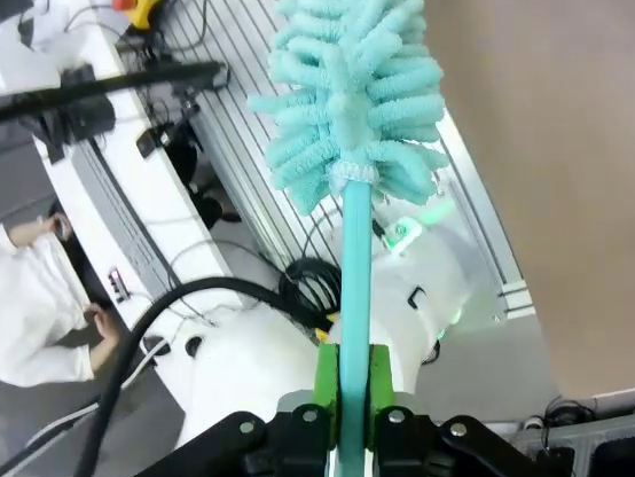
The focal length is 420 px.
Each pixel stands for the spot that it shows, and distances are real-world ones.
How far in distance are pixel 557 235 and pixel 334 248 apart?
0.409 m

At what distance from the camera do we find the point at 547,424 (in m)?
1.401

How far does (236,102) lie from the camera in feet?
2.308

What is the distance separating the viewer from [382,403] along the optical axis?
0.361 ft

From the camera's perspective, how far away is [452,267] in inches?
21.11

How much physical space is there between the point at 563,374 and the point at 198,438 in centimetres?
47.0

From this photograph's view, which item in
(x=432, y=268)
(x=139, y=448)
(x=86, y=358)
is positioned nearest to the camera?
(x=432, y=268)

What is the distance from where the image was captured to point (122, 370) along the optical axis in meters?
0.349

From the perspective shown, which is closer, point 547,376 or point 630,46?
point 630,46

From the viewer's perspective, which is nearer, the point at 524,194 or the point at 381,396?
the point at 381,396

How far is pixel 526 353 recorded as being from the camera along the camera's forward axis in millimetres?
1386

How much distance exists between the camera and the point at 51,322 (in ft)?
4.161

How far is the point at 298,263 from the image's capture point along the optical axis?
2.510ft

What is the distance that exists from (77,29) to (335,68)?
85.5 centimetres

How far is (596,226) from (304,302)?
1.827 feet

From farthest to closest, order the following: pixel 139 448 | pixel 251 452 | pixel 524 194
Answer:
pixel 139 448
pixel 524 194
pixel 251 452

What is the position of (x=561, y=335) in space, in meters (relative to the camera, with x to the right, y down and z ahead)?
(0.274, 0.108, 0.400)

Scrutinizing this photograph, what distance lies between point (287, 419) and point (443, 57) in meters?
0.365

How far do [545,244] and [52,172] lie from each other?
4.117 feet

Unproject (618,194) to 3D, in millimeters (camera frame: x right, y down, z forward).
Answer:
(281, -43, 314)

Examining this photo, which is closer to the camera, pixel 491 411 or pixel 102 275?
pixel 102 275

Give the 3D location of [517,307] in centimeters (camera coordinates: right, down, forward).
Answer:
(29.9, 10.3, 56.2)

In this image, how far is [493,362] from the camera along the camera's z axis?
1.491 meters
